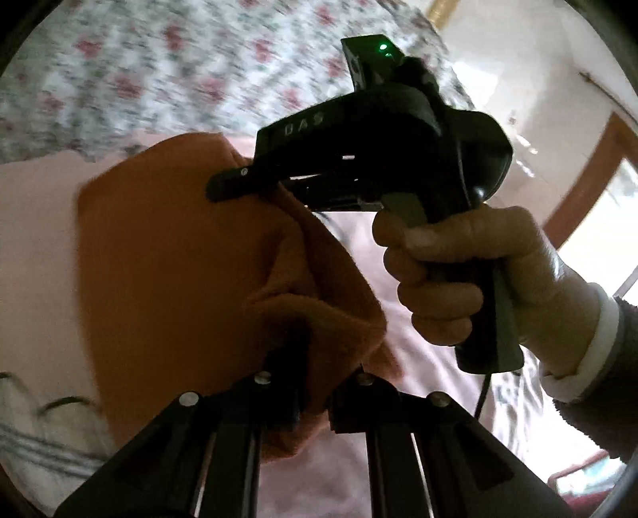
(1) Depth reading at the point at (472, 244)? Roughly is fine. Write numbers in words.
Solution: Eight centimetres.
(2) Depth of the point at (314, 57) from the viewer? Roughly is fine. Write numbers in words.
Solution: Thirty-one centimetres.
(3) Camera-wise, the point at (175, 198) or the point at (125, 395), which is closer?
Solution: The point at (125, 395).
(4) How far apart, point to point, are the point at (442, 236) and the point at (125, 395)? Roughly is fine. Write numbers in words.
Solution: Eighteen centimetres.
